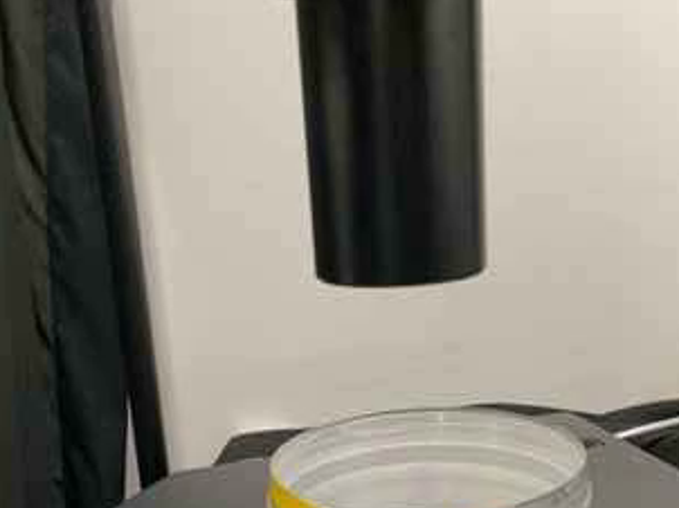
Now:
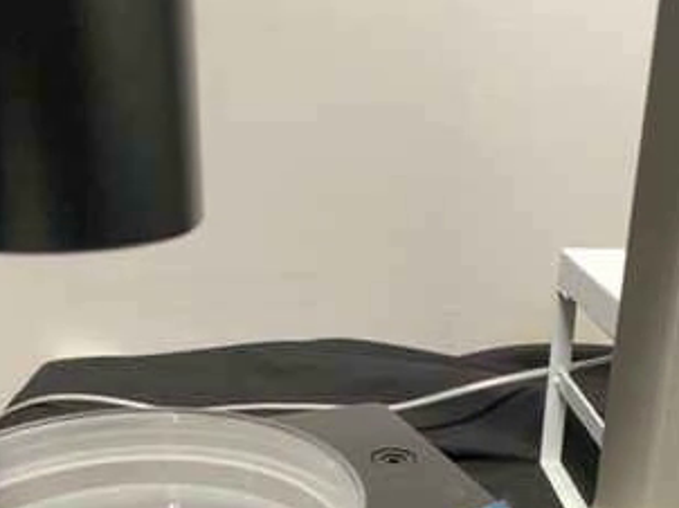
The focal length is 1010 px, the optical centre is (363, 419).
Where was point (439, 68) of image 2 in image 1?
[574, 161]
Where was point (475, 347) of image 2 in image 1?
[618, 406]
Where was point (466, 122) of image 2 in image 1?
[601, 206]
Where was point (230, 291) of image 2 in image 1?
[394, 368]
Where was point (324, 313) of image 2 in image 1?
[479, 384]
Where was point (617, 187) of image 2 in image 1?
out of view
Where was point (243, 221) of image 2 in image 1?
[404, 306]
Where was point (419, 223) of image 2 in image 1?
[562, 298]
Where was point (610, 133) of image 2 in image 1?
out of view
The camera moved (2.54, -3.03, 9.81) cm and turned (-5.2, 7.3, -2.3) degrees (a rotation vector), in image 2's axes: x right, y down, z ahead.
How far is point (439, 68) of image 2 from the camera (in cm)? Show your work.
Same point in image 1: (574, 161)
Lens distortion: small
Corrected for the turn = (574, 161) rotated by (5.2, -7.3, 2.3) degrees = (458, 73)
Parallax in x = 458 − 439 = 19 px
Pixels from centre = 458 − 363 = 95 px
Depth = (focal length × move right − pixels from centre × move ahead) ÷ parallax = (1010 × 2.54 − 95 × 9.81) ÷ 19 = (2565.4 − 931.95) ÷ 19 = 1633.45 ÷ 19 = 86.0 cm
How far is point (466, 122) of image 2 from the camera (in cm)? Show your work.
Same point in image 1: (601, 206)
Lens distortion: small
Corrected for the turn = (601, 206) rotated by (5.2, -7.3, 2.3) degrees = (482, 121)
Parallax in x = 482 − 466 = 16 px
Pixels from centre = 482 − 363 = 119 px
Depth = (focal length × move right − pixels from centre × move ahead) ÷ parallax = (1010 × 2.54 − 119 × 9.81) ÷ 16 = (2565.4 − 1167.39) ÷ 16 = 1398.01 ÷ 16 = 87.4 cm
